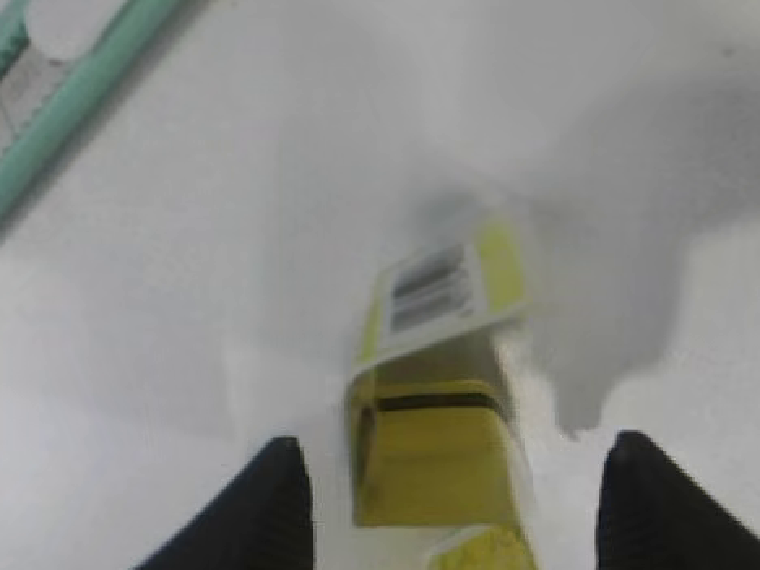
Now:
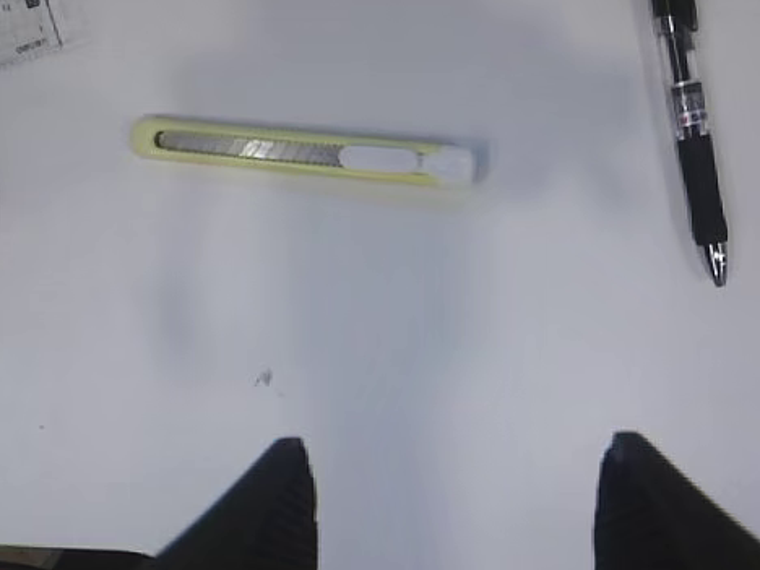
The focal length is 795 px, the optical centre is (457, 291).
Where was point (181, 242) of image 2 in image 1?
out of view
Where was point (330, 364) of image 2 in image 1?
out of view
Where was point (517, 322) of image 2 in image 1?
out of view
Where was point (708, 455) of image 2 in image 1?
out of view
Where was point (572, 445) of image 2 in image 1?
out of view
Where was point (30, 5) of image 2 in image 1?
out of view
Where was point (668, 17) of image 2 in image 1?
out of view
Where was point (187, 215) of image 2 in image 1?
out of view
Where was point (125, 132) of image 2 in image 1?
out of view
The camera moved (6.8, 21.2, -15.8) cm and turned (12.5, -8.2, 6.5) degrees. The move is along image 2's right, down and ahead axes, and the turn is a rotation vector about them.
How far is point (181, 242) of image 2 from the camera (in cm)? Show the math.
In image 1: out of view, so can't triangulate
Depth by eye ~ 30.7 cm
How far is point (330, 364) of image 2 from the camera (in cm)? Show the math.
In image 1: out of view, so can't triangulate
Depth by eye ~ 30.8 cm
